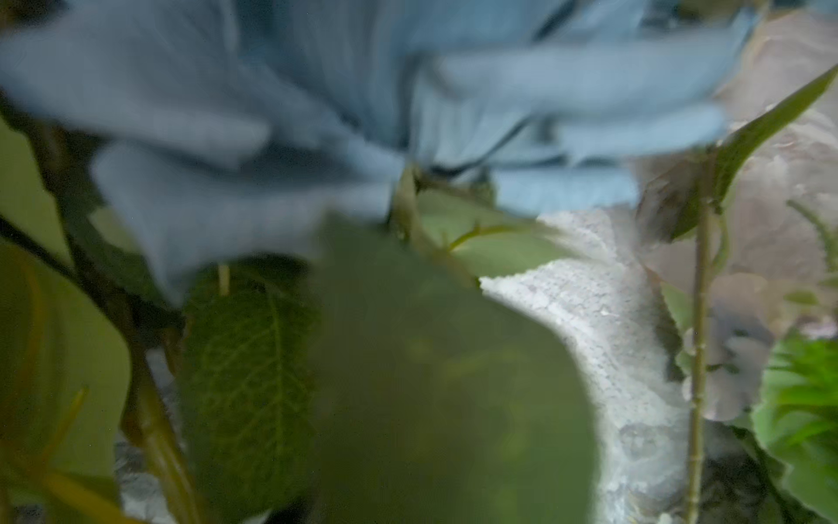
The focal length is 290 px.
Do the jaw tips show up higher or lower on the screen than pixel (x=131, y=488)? The jaw tips are higher in the picture.
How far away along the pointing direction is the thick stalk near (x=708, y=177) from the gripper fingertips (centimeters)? It's 6.0 cm.
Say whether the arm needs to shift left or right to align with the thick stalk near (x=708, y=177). Right, no doubt.
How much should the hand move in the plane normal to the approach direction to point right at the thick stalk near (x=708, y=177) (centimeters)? Go 12.4 cm to the right and 6.6 cm up.
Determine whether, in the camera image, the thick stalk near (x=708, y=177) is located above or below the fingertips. In the camera image, the thick stalk near (x=708, y=177) is above the fingertips.
